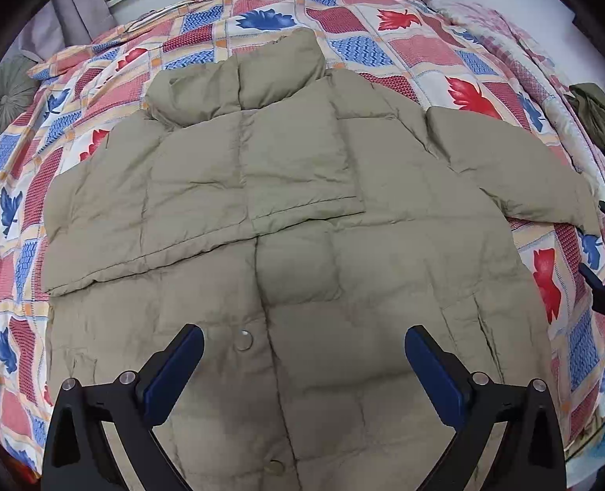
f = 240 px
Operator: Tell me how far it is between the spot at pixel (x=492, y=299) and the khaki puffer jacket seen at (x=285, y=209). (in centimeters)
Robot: The distance is about 19.8 cm.
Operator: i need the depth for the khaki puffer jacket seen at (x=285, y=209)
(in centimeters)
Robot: It's about 19.3 cm away.
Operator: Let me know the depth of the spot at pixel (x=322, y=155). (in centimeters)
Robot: About 20.7 cm from the camera.
